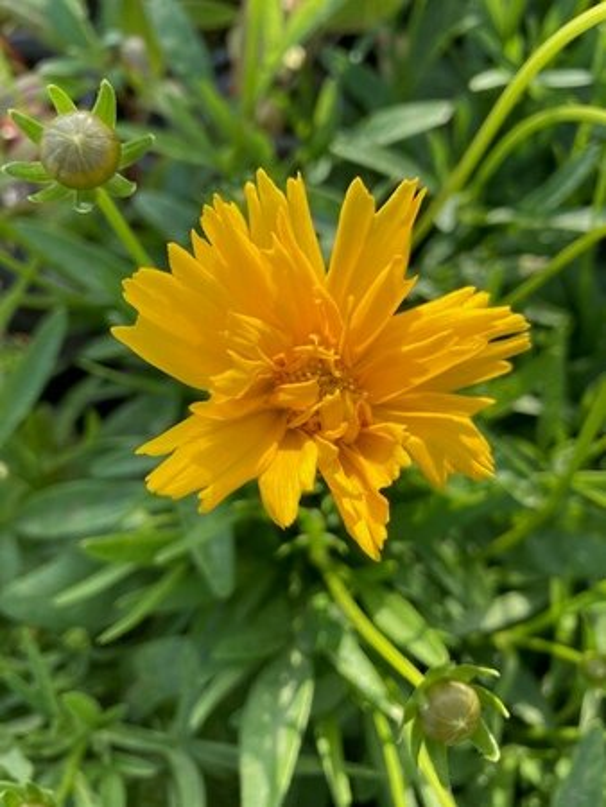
The distance from the camera to the orange petal @ column 289, row 476 comes out to ten inches.
Looking at the point at column 244, row 630 and the flower center @ column 320, row 393, the camera sits closer to the flower center @ column 320, row 393.
Of the yellow petal @ column 214, row 454 and the point at column 60, row 440, the one sitting further away is the point at column 60, row 440.
The point at column 244, row 167 is at a depth of fourteen inches.
